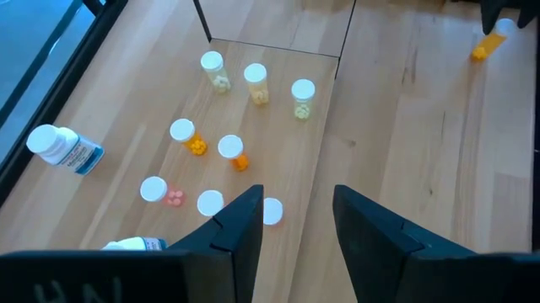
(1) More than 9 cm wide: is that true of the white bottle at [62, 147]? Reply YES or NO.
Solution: NO
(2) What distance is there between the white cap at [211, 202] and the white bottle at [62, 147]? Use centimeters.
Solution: 23.5
